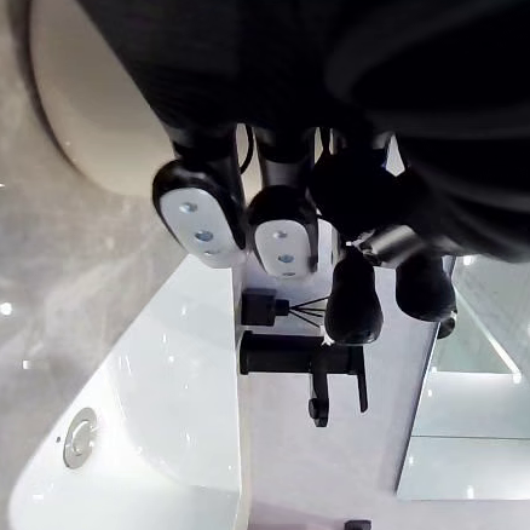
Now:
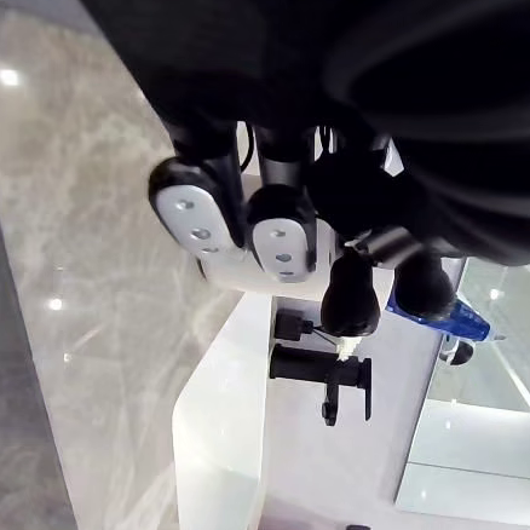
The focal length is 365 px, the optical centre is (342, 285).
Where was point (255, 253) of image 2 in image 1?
on the gripper
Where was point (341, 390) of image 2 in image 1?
[330, 380]
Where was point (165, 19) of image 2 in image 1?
on the gripper
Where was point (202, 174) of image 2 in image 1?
on the gripper
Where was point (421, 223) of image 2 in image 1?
on the gripper
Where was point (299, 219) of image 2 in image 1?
on the gripper
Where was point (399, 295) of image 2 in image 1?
on the gripper
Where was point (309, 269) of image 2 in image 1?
on the gripper
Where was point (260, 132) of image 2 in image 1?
on the gripper
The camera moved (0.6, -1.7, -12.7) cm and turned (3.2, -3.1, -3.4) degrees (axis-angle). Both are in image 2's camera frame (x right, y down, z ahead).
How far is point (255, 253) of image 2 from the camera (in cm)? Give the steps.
Match in image 1: it moves with the camera, so can't triangulate
Estimated depth ≈ 10.2 cm
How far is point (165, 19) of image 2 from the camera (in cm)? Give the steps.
Match in image 1: it moves with the camera, so can't triangulate
Estimated depth ≈ 5.3 cm
